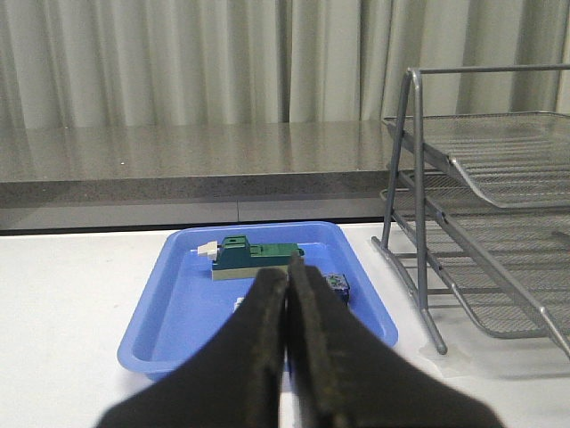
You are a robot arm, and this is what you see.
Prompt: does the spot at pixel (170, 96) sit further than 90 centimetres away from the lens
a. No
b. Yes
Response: b

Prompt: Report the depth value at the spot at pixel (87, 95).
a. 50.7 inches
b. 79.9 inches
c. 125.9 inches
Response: a

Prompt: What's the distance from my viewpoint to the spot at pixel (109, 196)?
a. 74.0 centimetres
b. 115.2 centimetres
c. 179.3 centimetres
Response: a

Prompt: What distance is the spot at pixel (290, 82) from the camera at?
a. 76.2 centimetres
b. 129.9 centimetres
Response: b

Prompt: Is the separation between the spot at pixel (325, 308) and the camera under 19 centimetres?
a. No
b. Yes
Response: b

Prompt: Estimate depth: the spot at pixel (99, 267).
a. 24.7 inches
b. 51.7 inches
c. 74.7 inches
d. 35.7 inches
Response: a

